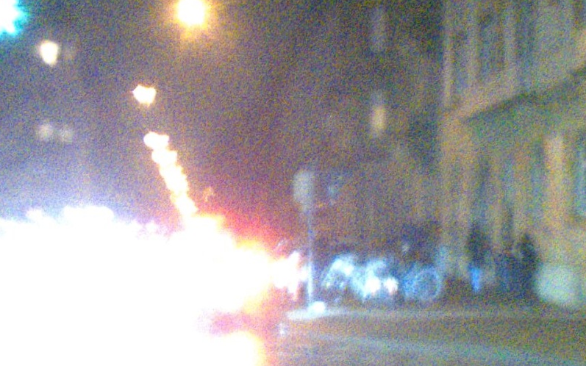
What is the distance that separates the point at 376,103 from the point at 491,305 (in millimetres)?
28604

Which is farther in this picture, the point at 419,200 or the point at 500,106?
the point at 419,200

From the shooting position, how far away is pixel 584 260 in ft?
85.6

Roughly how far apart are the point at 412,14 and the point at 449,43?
1948mm

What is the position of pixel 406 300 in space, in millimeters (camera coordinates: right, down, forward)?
(2734, 2719, 28736)

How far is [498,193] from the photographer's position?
3369 centimetres

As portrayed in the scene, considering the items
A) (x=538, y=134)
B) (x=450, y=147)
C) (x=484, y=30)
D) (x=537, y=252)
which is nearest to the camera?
(x=537, y=252)

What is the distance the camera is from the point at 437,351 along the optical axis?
17.9 meters

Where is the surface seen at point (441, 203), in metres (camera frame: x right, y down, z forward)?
(5.12, 0.69, 41.15)

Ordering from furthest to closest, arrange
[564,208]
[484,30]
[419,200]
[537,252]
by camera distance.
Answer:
[419,200], [484,30], [564,208], [537,252]

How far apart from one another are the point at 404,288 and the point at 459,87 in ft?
39.8

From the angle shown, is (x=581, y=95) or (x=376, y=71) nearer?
(x=581, y=95)

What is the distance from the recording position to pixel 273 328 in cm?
3087

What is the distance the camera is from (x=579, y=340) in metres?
18.3

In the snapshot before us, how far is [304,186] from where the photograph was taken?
2661 centimetres

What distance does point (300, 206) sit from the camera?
26.5 meters

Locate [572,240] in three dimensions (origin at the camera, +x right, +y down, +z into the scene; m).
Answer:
(6.25, 1.24, 26.82)

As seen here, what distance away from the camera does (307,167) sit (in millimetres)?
26659

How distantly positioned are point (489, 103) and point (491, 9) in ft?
16.2

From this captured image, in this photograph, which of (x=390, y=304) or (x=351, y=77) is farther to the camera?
(x=351, y=77)

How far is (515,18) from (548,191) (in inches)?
221

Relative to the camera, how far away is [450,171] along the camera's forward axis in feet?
131

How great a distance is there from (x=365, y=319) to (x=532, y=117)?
758 cm
